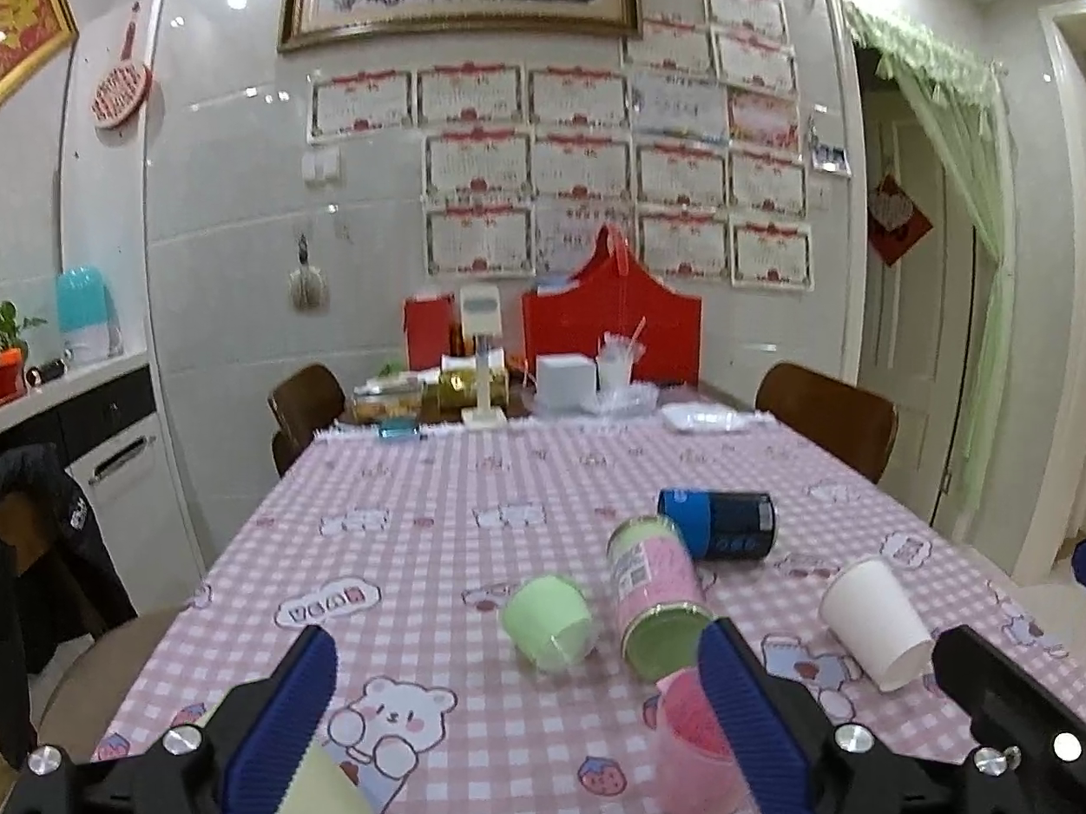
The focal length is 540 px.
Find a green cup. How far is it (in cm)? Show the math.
Location: (550, 623)
Edge pixels: (517, 649), (585, 598)
Apparent size = √((585 - 517)² + (649 - 598)²) = 85 px
Actual size ≈ 5.8 cm
Depth = focal length × actual size / apparent size = 540 × 5.8 / 85 = 36.8 cm
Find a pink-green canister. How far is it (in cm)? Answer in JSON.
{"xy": [654, 597], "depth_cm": 33.4}
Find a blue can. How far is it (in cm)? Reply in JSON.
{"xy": [720, 523], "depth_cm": 46.0}
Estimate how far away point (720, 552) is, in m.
0.469
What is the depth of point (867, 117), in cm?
159.5
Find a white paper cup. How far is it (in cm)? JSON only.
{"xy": [876, 623], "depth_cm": 30.7}
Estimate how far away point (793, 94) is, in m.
1.095
